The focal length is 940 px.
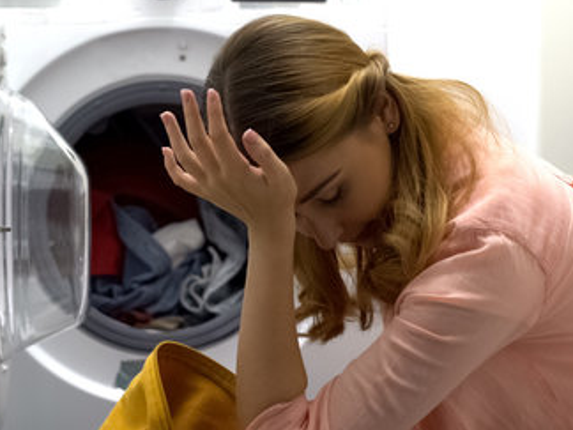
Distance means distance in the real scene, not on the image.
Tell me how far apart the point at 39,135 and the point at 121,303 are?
0.44 m

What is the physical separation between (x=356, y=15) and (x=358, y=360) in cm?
74

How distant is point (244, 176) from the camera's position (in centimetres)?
77

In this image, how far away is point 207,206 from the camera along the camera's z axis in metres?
1.61

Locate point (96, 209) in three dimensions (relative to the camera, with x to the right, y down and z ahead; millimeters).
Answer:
(-334, -9, 1631)

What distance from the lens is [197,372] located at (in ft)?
3.00

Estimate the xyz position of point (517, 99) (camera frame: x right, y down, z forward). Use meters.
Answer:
(0.47, -0.24, 2.00)

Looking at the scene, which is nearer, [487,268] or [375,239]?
[487,268]

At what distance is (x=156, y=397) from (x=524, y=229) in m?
0.34

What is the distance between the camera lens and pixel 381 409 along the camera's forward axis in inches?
29.5

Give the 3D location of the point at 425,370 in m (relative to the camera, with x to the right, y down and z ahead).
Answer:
(0.11, 0.12, 0.75)

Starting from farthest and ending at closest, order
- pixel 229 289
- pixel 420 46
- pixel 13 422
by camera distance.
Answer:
pixel 420 46
pixel 229 289
pixel 13 422

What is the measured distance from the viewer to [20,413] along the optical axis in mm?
1293

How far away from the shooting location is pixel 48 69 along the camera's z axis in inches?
52.5

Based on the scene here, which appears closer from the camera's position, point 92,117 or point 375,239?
point 375,239

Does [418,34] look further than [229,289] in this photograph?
Yes

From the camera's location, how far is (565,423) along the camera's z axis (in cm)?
85

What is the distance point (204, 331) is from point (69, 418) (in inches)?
8.9

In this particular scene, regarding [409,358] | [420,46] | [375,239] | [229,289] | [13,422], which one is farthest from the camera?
[420,46]

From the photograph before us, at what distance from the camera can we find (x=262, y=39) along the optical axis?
2.68ft

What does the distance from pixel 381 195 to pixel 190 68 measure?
0.58 meters

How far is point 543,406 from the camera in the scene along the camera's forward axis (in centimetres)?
86

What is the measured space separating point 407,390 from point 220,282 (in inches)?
30.8
